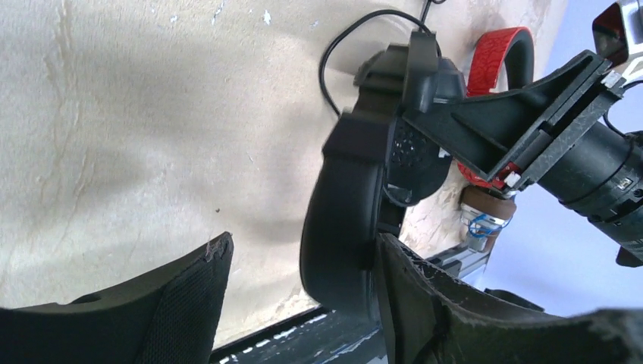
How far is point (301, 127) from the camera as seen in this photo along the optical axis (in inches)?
9.13

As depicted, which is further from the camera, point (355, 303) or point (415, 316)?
point (355, 303)

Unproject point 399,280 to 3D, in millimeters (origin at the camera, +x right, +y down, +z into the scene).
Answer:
(25, 33, 113)

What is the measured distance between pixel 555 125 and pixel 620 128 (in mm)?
522

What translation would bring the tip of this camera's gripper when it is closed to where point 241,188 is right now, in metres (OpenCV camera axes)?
(-0.048, -0.023, 0.064)

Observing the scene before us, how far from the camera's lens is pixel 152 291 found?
0.259 feet

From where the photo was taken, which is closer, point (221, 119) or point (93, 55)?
point (93, 55)

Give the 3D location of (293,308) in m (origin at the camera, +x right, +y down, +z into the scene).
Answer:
(-0.030, 0.111, 0.294)

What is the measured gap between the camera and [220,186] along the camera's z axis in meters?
0.201

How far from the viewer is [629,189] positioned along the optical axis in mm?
207

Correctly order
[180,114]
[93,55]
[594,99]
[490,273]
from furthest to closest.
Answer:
[490,273]
[594,99]
[180,114]
[93,55]

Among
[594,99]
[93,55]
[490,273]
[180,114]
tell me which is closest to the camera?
[93,55]

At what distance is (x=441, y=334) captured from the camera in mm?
73

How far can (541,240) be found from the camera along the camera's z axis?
66.1 cm

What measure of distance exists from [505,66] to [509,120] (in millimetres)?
286

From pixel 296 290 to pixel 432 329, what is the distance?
0.736 feet

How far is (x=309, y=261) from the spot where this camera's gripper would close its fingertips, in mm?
10

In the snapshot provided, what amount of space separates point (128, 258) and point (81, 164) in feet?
0.187

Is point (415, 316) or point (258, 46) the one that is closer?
point (415, 316)

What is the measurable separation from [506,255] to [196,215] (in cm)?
71.3

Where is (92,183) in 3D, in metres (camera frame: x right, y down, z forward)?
(-0.110, -0.001, 0.152)

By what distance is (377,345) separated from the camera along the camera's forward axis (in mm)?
429

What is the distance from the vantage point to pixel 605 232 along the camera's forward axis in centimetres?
22.9

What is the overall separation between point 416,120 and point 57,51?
213mm

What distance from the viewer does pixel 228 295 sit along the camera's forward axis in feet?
0.769

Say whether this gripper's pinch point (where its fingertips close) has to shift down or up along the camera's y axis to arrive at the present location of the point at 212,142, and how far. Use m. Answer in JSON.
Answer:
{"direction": "up", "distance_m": 0.049}

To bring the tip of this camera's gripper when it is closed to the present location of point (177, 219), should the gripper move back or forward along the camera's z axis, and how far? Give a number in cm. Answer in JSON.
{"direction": "forward", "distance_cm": 4.0}
